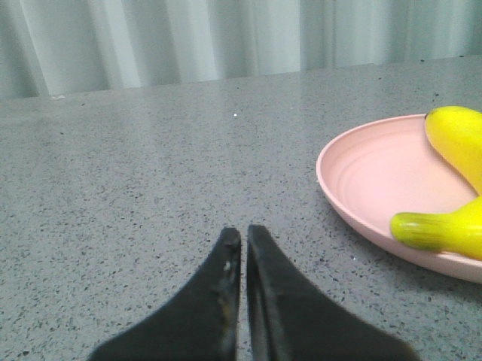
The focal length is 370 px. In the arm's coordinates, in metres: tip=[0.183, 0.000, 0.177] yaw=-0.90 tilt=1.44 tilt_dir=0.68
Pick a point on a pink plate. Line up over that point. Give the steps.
Pink plate: at (376, 173)
Spot straight below the gripper: below the image
Error right in the image ≈ 0.107 m
Error up in the image ≈ 0.170 m
Image right, in the arm's axes = (cos(yaw), sin(yaw)) = (cos(-0.90), sin(-0.90)) = (0.622, -0.783)
Image up, in the arm's axes = (-sin(yaw), cos(yaw)) = (0.783, 0.622)
Move = error right · image right + error up · image up = 0.107 · (0.622, -0.783) + 0.170 · (0.783, 0.622) = (0.200, 0.022) m
Goal = tip + move = (0.183, 0.000) + (0.200, 0.022) = (0.383, 0.022) m
Length of the move = √(0.200² + 0.022²) = 0.201 m
Lined up before moving (within 0.02 m)? 0.201 ≥ 0.02, so no
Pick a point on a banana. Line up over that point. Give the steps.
Banana: at (461, 229)
Spot straight below the gripper: below the image
Error right in the image ≈ 0.100 m
Error up in the image ≈ 0.051 m
Image right, in the arm's axes = (cos(yaw), sin(yaw)) = (cos(-0.90), sin(-0.90)) = (0.622, -0.783)
Image up, in the arm's axes = (-sin(yaw), cos(yaw)) = (0.783, 0.622)
Move = error right · image right + error up · image up = 0.100 · (0.622, -0.783) + 0.051 · (0.783, 0.622) = (0.102, -0.047) m
Goal = tip + move = (0.183, 0.000) + (0.102, -0.047) = (0.285, -0.047) m
Length of the move = √(0.102² + (-0.047)²) = 0.112 m
Lined up before moving (within 0.02 m)? 0.112 ≥ 0.02, so no
